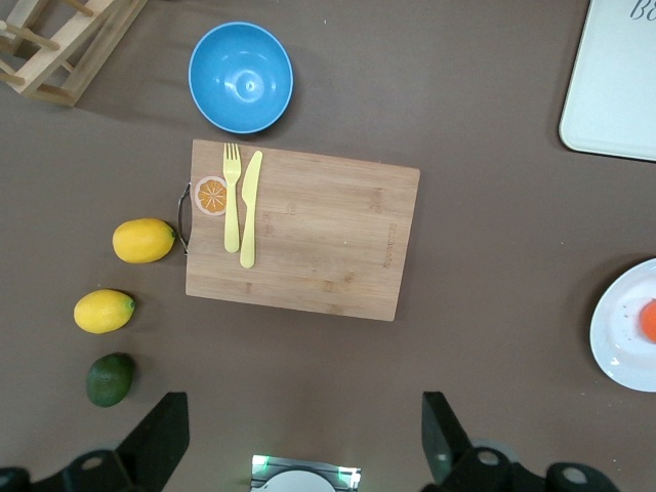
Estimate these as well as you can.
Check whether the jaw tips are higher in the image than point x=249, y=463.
yes
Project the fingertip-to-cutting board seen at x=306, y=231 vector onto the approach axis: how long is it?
0.438 m
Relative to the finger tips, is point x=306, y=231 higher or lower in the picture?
higher
